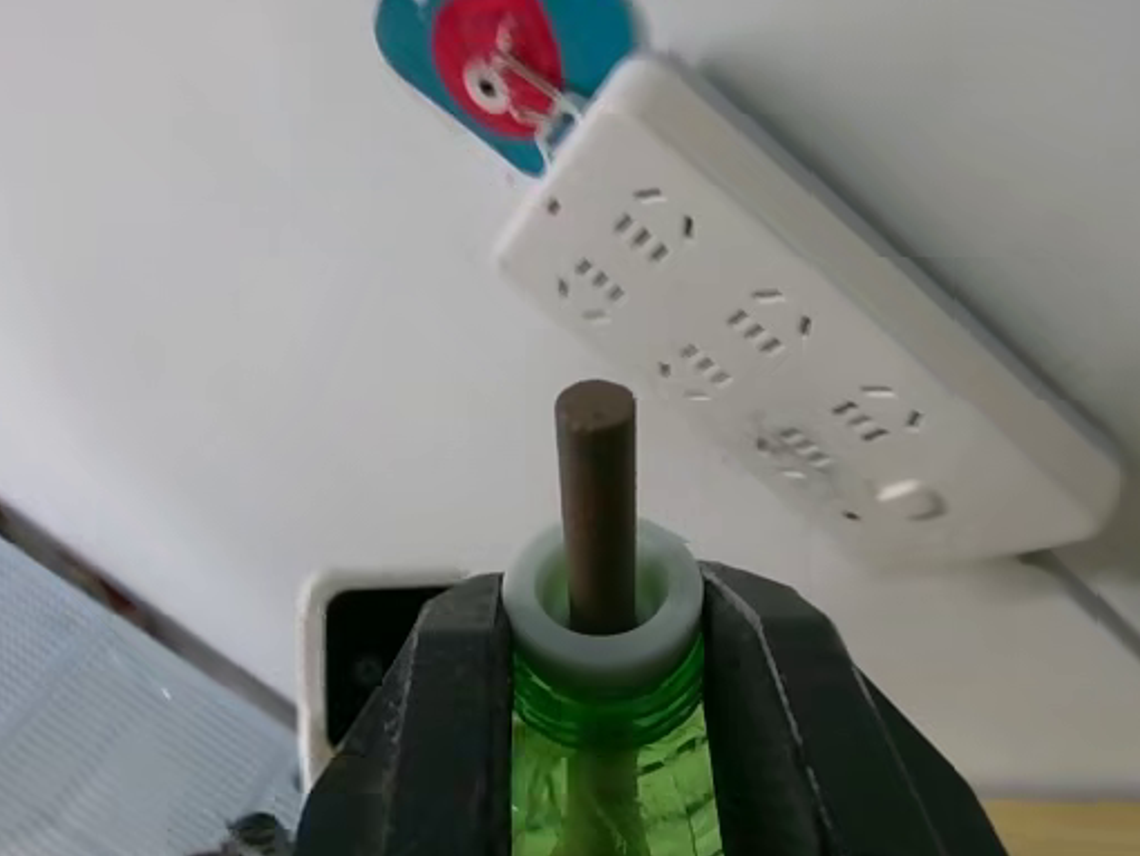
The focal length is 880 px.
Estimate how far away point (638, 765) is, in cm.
9.2
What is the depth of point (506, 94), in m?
0.245
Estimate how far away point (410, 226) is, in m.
0.321
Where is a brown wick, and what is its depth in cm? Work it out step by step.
Pixel: (595, 495)
Edges: (595, 381), (595, 633)
Size in the image = 633 - 381 = 252 px
Real size ~ 2.5 cm
Distance from the camera = focal length * real size / size in the image = 880 * 2.5 / 252 = 8.7 cm
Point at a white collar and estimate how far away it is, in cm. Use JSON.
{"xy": [597, 658], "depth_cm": 8.4}
